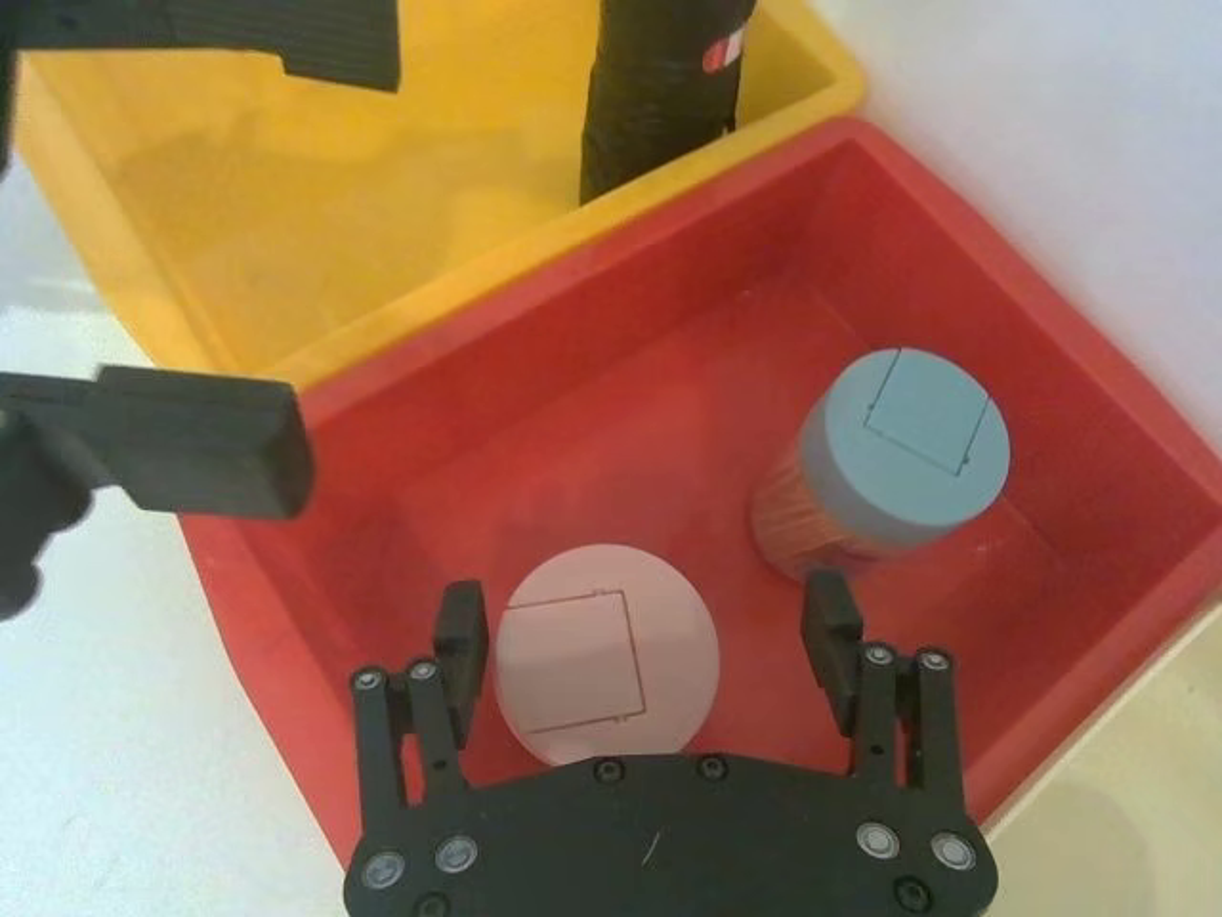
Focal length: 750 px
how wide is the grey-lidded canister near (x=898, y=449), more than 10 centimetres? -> No
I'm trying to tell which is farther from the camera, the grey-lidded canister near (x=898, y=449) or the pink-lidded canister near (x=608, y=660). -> The grey-lidded canister
